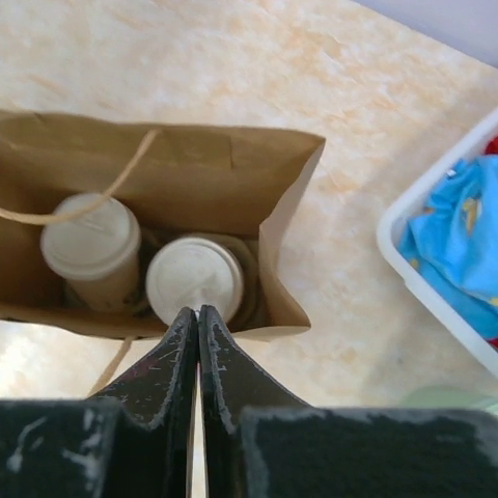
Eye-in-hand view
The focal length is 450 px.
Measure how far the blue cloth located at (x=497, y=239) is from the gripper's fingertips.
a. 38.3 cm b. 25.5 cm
a
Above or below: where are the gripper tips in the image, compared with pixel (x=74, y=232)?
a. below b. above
a
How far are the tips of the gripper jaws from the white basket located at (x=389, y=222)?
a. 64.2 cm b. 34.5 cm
b
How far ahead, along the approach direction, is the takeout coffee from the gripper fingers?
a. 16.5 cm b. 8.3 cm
a
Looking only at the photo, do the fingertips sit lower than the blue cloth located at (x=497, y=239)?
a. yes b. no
a
